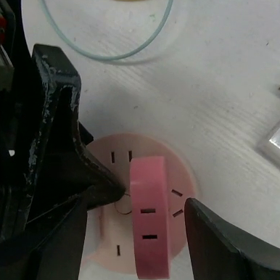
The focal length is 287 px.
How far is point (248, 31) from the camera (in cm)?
20.1
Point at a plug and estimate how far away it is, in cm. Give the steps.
Location: (153, 242)
Opposite edges: (146, 156), (155, 279)
Size in pixels = √((155 - 146)² + (279 - 156)²) = 123 px
Actual size ≈ 6.4 cm
Distance = focal length · actual size / size in pixels = 287 · 6.4 / 123 = 14.9 cm
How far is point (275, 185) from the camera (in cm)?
20.3
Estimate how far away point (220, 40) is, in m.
0.206
